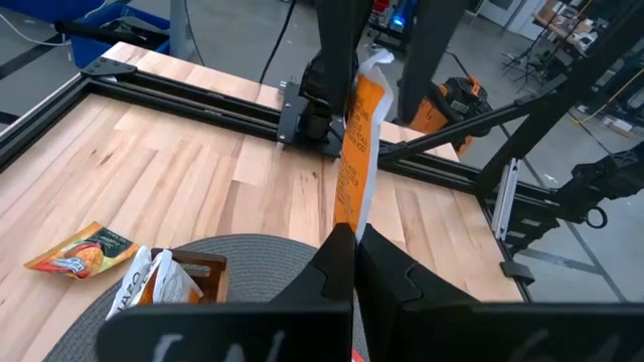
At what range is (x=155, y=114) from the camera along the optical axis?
0.525 meters

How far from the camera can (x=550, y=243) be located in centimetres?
209.4

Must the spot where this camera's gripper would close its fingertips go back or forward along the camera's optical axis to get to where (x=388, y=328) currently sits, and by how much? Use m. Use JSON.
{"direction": "back", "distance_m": 0.045}

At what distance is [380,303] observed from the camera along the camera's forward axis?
0.070 meters

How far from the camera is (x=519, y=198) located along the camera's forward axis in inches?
26.78

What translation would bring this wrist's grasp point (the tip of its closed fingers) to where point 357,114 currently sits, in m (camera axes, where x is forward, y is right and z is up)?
(-0.005, 0.000, 0.041)

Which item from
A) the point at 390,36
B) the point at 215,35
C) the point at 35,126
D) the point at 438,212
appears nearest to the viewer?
the point at 35,126

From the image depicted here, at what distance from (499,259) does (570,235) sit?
220.8 cm

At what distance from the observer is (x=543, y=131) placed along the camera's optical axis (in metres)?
0.554

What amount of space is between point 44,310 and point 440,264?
47.7cm

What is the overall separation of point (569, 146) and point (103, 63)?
4.288 m

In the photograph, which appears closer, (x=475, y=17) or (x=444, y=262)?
(x=444, y=262)

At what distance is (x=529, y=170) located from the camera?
9.270ft

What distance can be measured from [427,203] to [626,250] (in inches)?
105.30

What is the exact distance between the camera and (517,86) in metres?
4.325

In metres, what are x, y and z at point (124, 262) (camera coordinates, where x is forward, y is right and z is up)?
(0.345, -0.214, -0.084)

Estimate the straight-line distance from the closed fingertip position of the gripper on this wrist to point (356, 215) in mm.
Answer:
13

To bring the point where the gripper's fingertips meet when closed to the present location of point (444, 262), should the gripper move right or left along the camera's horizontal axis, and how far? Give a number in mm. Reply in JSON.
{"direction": "right", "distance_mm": 175}

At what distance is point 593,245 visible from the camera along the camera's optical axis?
2.235m

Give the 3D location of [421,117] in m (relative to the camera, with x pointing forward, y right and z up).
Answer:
(2.115, 0.627, 0.435)

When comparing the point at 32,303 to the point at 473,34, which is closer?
the point at 32,303

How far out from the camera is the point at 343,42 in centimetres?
9.9

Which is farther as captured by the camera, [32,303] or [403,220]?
[403,220]

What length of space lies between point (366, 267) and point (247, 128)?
0.515 metres

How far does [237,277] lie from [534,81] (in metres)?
5.529

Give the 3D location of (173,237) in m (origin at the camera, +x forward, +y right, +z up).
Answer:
(0.385, -0.179, -0.064)

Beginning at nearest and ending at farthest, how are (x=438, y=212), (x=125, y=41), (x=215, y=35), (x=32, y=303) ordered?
1. (x=32, y=303)
2. (x=438, y=212)
3. (x=125, y=41)
4. (x=215, y=35)
